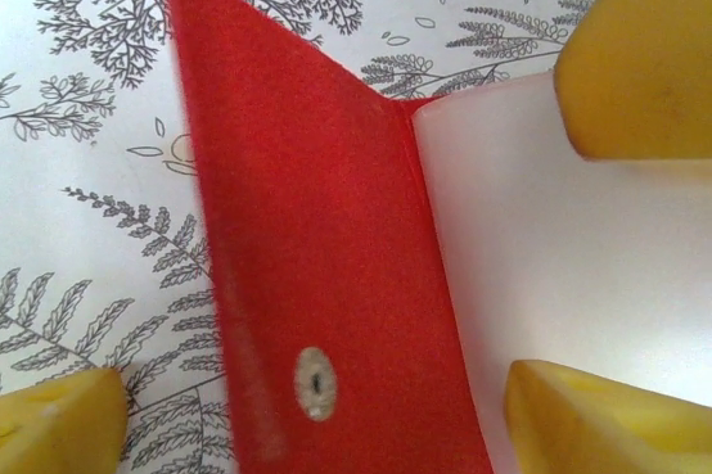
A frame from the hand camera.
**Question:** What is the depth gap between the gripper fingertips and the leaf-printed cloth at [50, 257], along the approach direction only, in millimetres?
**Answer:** Approximately 21 millimetres.

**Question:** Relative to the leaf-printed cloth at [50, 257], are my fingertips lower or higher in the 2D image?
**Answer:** Lower.

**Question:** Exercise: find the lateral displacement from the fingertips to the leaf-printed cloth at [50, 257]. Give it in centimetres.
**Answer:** 5.6 centimetres to the left.

